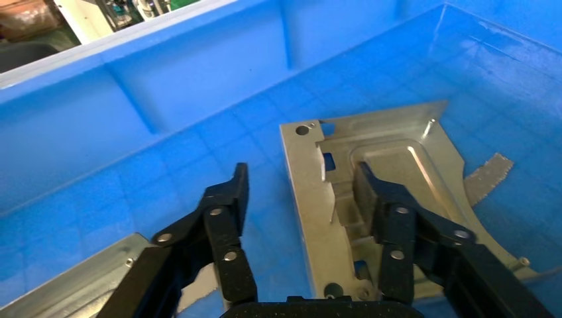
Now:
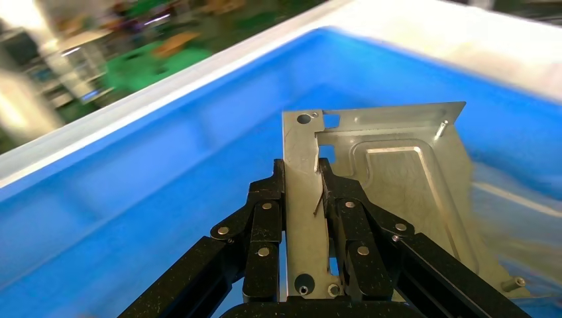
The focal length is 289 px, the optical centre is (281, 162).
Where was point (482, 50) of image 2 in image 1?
out of view
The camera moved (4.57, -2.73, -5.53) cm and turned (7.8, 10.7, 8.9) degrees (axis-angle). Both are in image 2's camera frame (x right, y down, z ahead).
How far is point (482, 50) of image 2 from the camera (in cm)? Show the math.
In image 1: out of view, so can't triangulate
Estimated depth ≈ 43.0 cm
